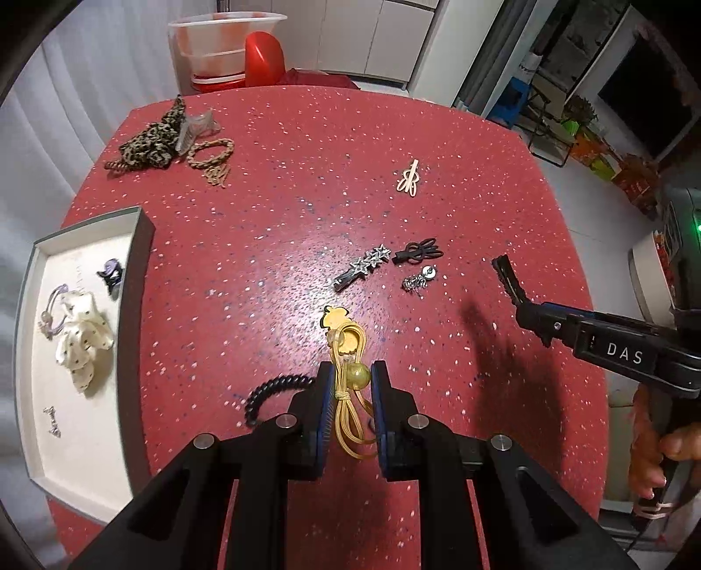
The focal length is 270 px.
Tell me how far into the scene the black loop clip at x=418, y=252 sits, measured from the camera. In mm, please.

Somewhere near 243mm.

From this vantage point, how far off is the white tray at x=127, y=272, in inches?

Somewhere near 6.4in.

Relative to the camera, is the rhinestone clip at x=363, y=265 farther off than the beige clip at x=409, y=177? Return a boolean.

False

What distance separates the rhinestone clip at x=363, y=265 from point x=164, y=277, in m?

Looks like 0.179m.

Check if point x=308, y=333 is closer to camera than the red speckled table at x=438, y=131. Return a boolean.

True

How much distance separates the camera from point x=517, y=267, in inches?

Roughly 10.5in from the viewpoint.

